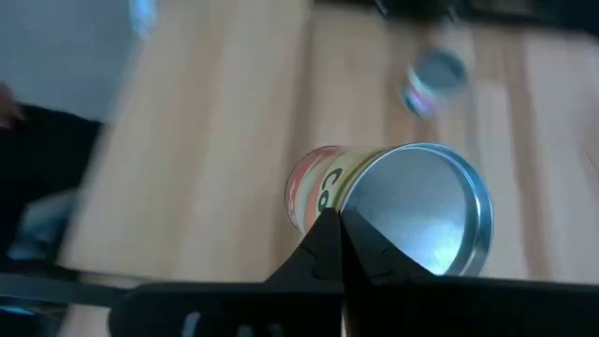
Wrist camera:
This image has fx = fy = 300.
distance from the spot at (114, 245) to the orange corn can at (314, 191) in metres?
0.254
Tell me how far into the scene the spot at (114, 245) sits, measured from the camera. Use metres.
0.292
Checking: how far is the spot at (212, 21) from the spot at (308, 248) in metres?
0.390
